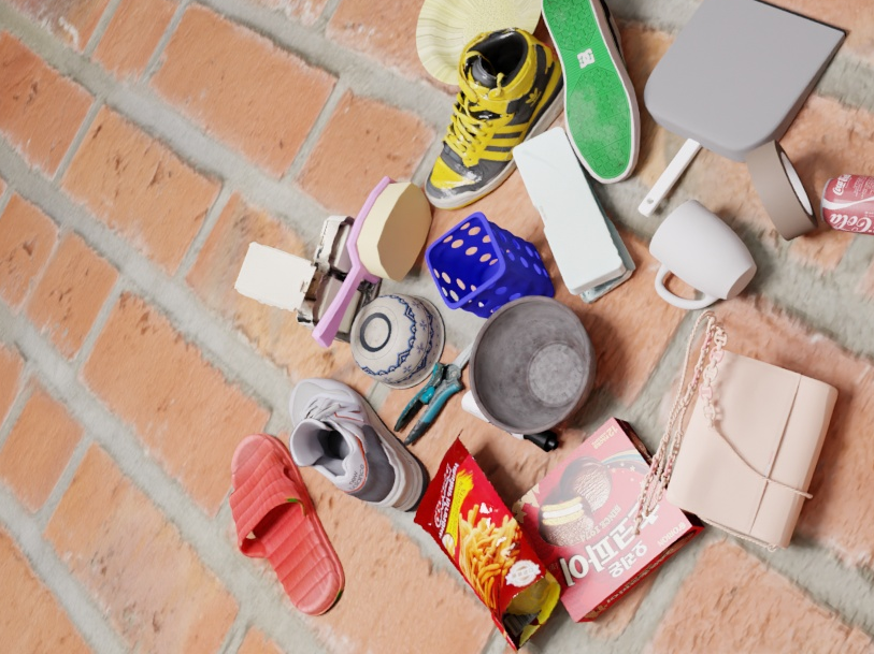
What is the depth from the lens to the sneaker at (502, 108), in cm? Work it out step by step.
Opposite edges: (513, 28), (463, 206)
Real span parallel to the image plane: about 21.4 cm
Span in pixels = sqrt((513 - 463)^2 + (206 - 28)^2) = 185 px
Focal length: about 990 px
Distance from the camera = focal length * real span / span in pixels = 990 * 21.4 / 185 = 114.5 cm
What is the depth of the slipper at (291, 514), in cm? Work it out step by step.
Opposite edges: (241, 440), (320, 615)
Real span parallel to the image plane: about 23.2 cm
Span in pixels = sqrt((320 - 241)^2 + (615 - 440)^2) = 192 px
Distance from the camera = focal length * real span / span in pixels = 990 * 23.2 / 192 = 119.6 cm
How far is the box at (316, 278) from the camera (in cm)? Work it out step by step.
Opposite edges: (252, 242), (371, 301)
Real span parallel to the image plane: about 15.9 cm
Span in pixels = sqrt((371 - 252)^2 + (301 - 242)^2) = 133 px
Distance from the camera = focal length * real span / span in pixels = 990 * 15.9 / 133 = 118.4 cm
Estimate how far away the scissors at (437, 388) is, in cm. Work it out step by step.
Opposite edges: (471, 347), (403, 441)
Real span parallel to the image plane: about 13.5 cm
Span in pixels = sqrt((471 - 403)^2 + (441 - 347)^2) = 116 px
Distance from the camera = focal length * real span / span in pixels = 990 * 13.5 / 116 = 115.2 cm
